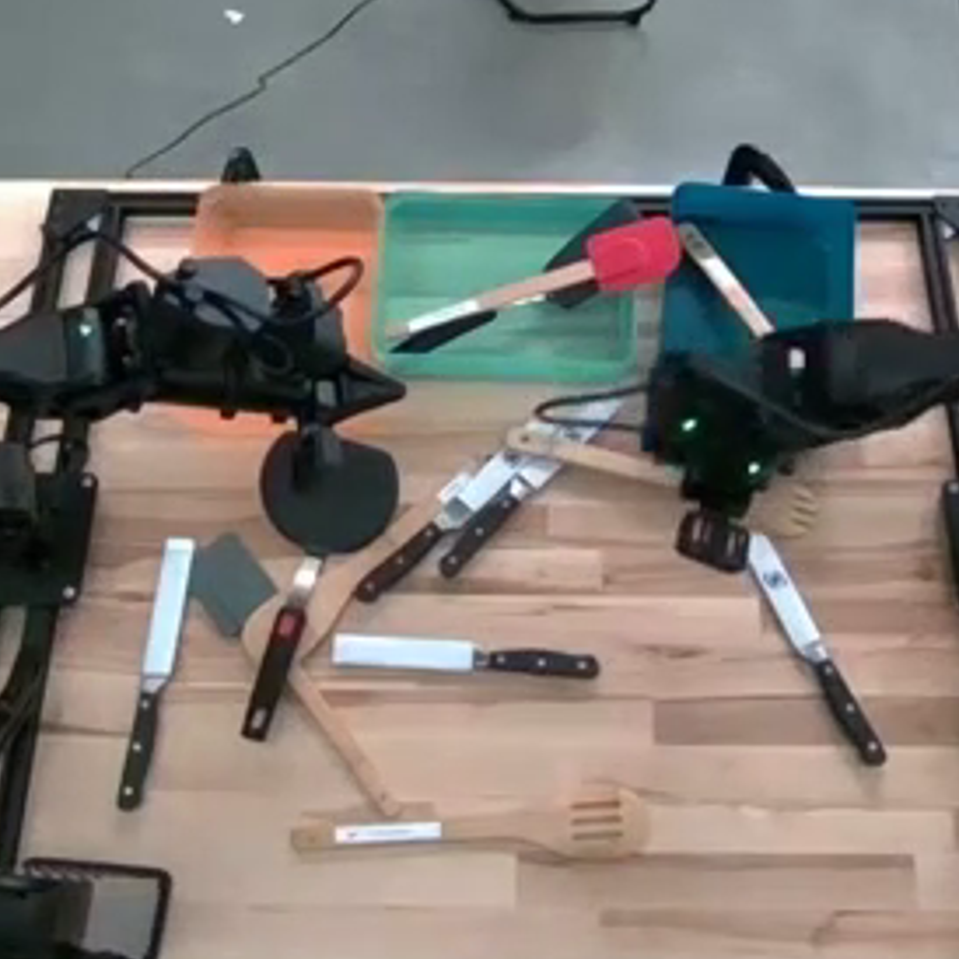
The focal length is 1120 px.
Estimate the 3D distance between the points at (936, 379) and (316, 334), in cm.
41.8
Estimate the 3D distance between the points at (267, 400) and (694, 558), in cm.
34.7
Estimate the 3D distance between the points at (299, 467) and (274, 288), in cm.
13.3
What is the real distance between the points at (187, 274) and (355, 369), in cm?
17.9
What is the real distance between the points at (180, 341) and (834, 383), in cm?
43.6
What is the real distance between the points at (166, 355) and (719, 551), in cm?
43.1
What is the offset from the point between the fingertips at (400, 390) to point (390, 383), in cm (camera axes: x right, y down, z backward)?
-0.8, -0.6, 1.1
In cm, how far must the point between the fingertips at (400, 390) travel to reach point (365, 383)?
3.9
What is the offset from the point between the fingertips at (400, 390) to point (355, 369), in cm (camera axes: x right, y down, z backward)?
-3.4, -1.7, 2.9
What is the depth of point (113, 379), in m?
0.761
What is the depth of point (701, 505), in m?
0.859
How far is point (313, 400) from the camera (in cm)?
84.2
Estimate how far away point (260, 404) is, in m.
0.838
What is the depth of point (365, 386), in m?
0.883
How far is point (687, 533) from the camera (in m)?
0.850
